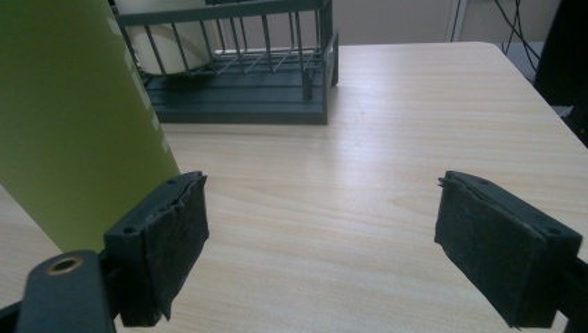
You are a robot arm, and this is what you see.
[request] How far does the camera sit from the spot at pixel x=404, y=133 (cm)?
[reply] 25.1
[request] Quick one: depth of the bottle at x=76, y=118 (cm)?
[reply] 11.7
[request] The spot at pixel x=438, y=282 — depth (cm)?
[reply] 14.3
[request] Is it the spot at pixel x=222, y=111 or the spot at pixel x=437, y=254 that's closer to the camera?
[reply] spot at pixel x=437, y=254
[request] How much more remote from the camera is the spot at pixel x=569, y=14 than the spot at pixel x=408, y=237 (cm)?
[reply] 83.7
